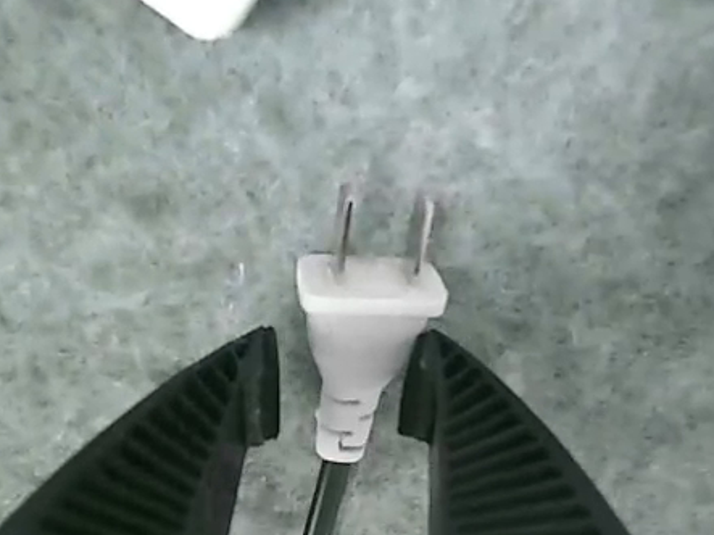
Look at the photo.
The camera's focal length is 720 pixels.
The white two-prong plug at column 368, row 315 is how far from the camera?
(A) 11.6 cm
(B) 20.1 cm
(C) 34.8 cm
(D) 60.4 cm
(A) 11.6 cm

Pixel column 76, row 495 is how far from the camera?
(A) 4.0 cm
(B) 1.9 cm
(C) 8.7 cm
(C) 8.7 cm

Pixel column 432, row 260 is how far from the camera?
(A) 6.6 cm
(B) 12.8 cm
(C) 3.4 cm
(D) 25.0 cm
(B) 12.8 cm

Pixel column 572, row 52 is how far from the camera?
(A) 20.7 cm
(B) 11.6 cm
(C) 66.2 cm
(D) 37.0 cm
(B) 11.6 cm

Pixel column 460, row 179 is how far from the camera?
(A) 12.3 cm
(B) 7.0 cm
(A) 12.3 cm

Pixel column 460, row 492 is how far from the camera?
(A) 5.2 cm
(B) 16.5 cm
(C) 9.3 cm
(C) 9.3 cm

